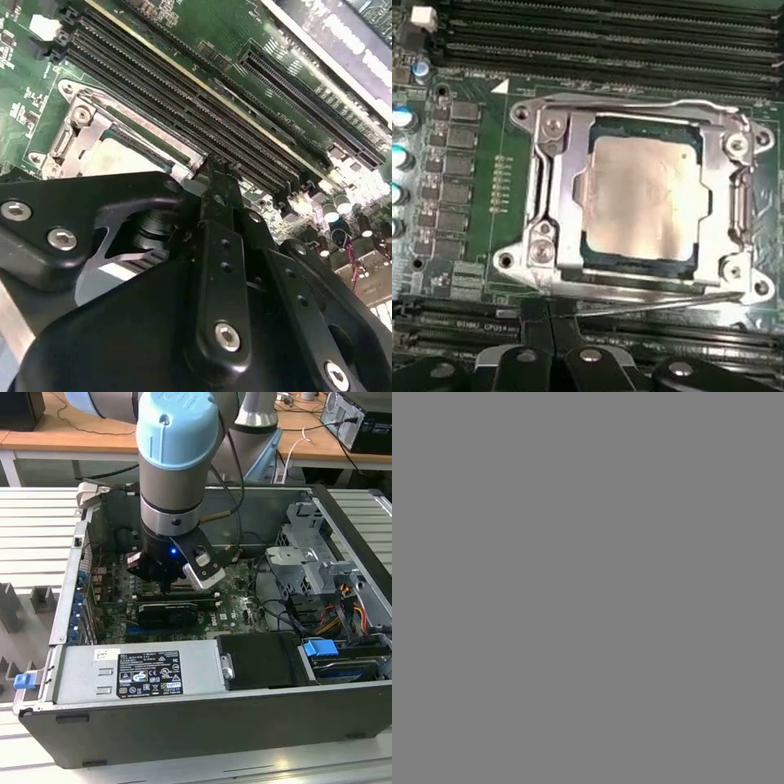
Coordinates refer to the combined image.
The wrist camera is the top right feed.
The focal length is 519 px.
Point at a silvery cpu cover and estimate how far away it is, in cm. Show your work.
Position in the image: (551, 182)
Edges: (632, 306), (641, 102)
Apparent span = √((641 − 632)² + (306 − 102)²) = 204 px
Actual span ≈ 7.6 cm
Depth = focal length × actual span / apparent span = 519 × 7.6 / 204 = 19.3 cm
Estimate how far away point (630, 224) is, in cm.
18.5
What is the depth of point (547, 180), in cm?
19.1
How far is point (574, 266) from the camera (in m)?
0.184
